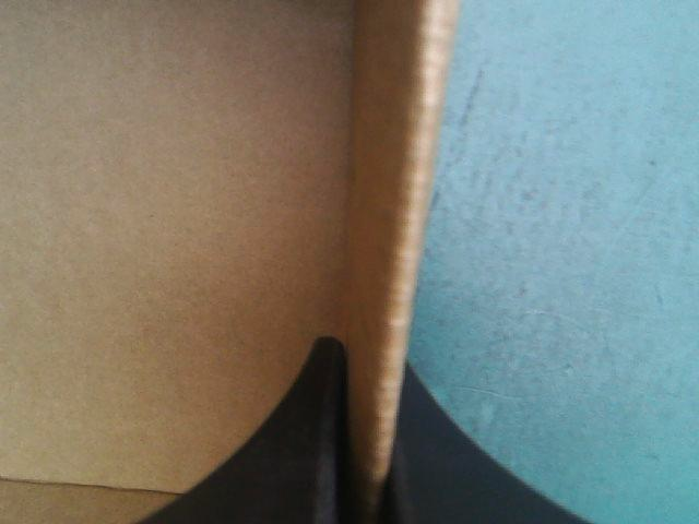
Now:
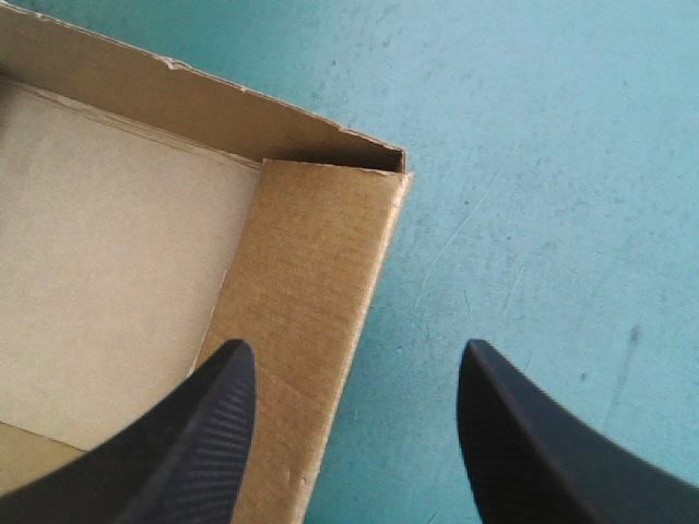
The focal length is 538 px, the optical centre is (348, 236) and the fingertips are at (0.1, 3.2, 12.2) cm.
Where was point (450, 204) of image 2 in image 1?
[629, 167]
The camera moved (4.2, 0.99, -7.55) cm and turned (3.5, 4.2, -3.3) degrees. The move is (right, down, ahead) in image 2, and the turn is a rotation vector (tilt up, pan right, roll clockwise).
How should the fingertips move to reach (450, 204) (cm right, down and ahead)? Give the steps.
Match in image 1: (629, 167)
Lens distortion: small
Without the rotation = (629, 167) rotated by (-3.5, -4.2, 3.3) degrees = (582, 216)
Parallax in x = 582 - 450 = 132 px
Pixels from centre = 582 - 348 = 234 px
Depth = (focal length · move right - pixels from centre · move ahead) / parallax = (538 · 4.2 - 234 · (-7.55)) / 132 = (2259.6 - (-1766.7)) / 132 = 4026.3 / 132 = 30.5 cm
Right of the camera = (x - centre x) · depth / focal length = (450 - 348) · 30.5 / 538 = 5.8 cm
Down from the camera = (y - centre y) · depth / focal length = (204 - 236) · 30.5 / 538 = -1.8 cm
From the fingertips = (right, down, depth) - fingertips = (5.8, -1.8, 30.5) - (0.1, 3.2, 12.2) = (5.7, -5.0, 18.3) cm
If I closed now, would that point be between the fingertips? no
